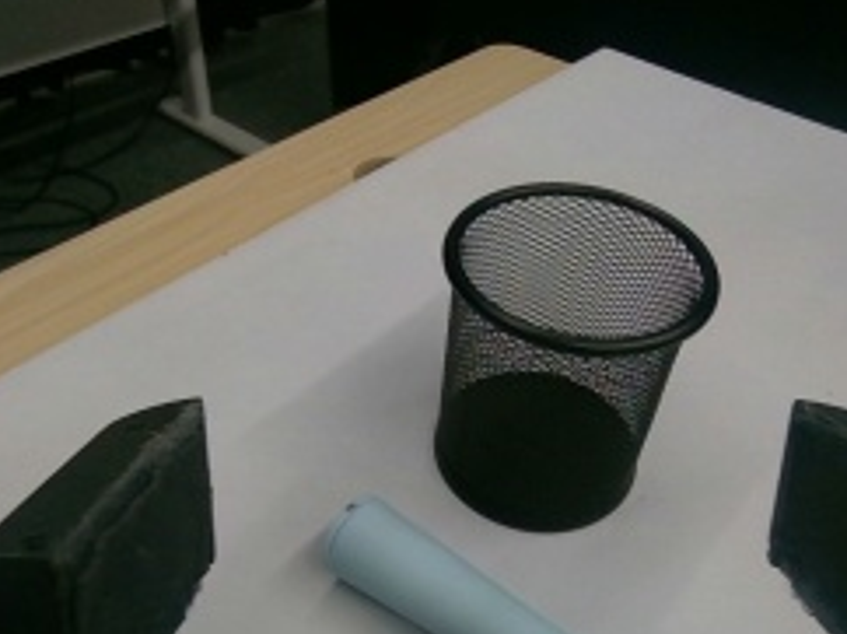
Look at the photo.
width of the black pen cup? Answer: Around 7.5 centimeters, I'd say.
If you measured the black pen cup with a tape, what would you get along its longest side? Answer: I make the black pen cup about 12.9 centimeters.
